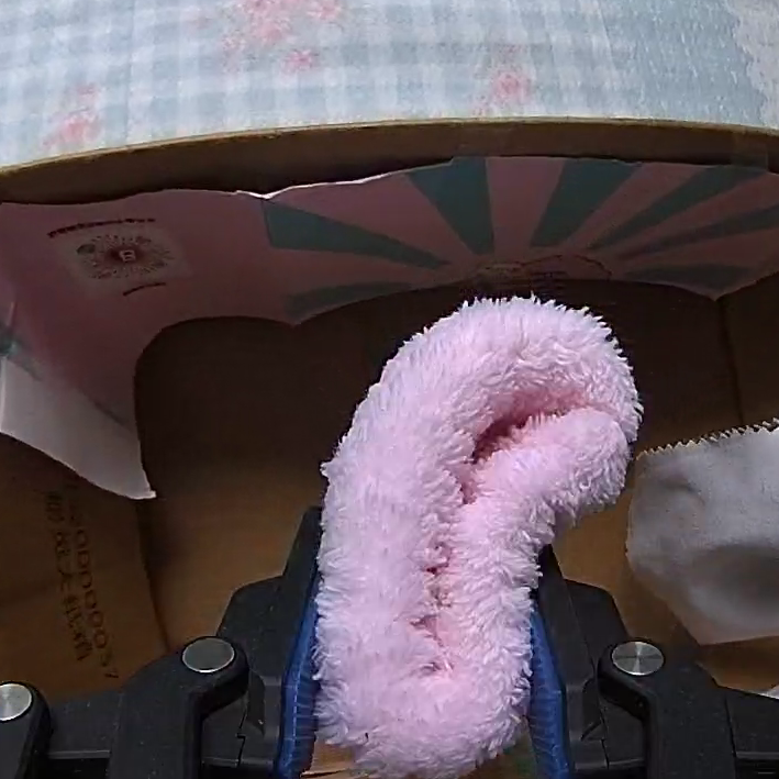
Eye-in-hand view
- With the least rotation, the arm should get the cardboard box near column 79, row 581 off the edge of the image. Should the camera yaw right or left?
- right
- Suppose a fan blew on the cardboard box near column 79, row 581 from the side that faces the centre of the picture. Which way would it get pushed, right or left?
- left
